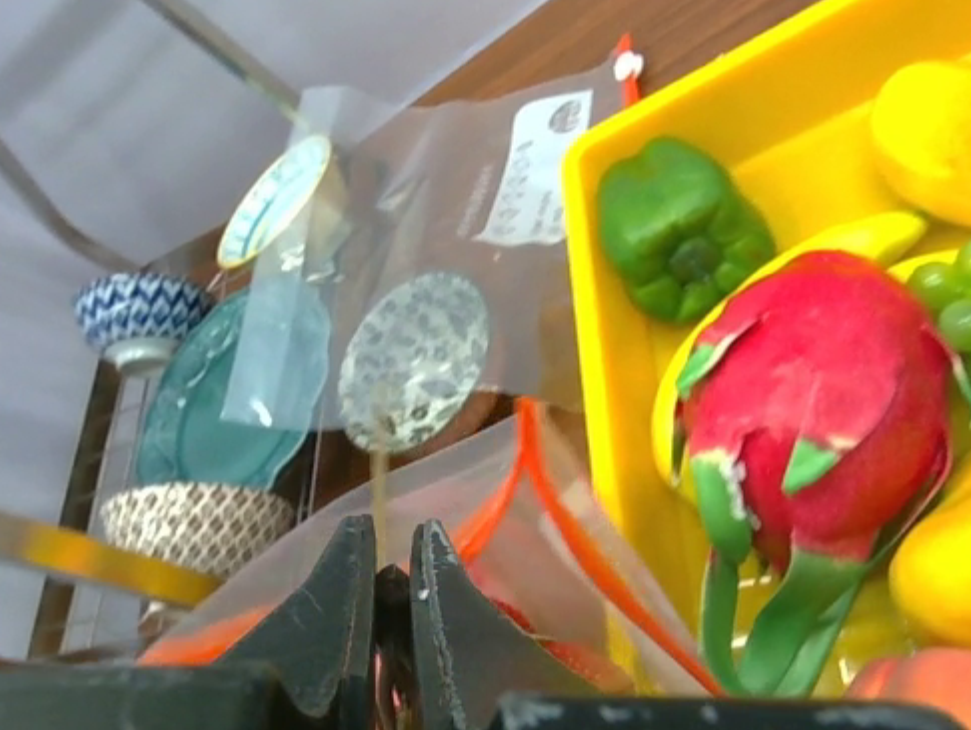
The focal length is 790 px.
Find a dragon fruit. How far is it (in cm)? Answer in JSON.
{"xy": [814, 389], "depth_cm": 26.3}
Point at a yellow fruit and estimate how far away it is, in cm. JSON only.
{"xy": [948, 123], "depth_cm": 30.7}
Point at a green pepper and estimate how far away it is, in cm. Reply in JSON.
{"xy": [686, 239], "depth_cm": 35.9}
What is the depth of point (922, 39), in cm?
35.1
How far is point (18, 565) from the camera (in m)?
0.33
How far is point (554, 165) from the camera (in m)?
0.50
